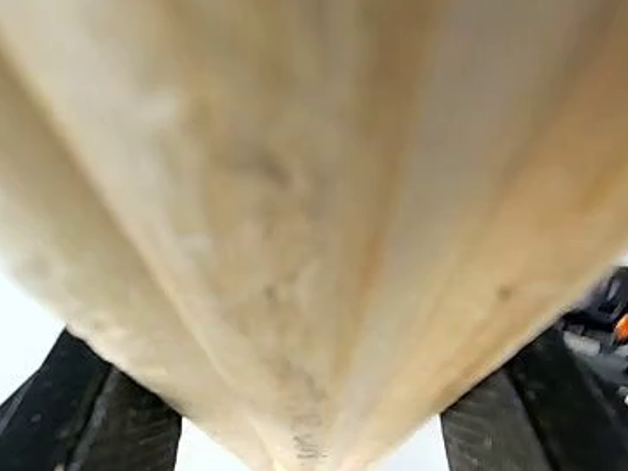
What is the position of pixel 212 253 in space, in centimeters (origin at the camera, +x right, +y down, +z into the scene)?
(-0.9, 0.2, 4.9)

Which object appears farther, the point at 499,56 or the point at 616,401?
the point at 616,401

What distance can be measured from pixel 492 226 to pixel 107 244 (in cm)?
3.5

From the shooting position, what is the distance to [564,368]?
0.211 ft

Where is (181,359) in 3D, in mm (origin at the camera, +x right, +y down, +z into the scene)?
(-16, 15, 62)

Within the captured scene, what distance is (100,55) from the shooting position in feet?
0.119

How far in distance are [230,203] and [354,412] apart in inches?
1.53

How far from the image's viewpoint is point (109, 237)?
49 mm

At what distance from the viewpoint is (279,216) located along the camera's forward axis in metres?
0.045

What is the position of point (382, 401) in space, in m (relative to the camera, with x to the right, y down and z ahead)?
(0.009, 0.022, 0.069)

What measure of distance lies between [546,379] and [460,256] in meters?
0.024

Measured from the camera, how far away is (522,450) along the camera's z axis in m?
0.061

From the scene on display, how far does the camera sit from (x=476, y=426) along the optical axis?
7.1cm

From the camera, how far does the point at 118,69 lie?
0.037 metres

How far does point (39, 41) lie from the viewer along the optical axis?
0.119 ft

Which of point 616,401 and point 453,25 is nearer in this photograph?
point 453,25

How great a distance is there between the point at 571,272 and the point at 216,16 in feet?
0.135

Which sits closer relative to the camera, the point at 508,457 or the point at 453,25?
the point at 453,25

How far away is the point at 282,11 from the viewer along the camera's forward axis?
34 millimetres
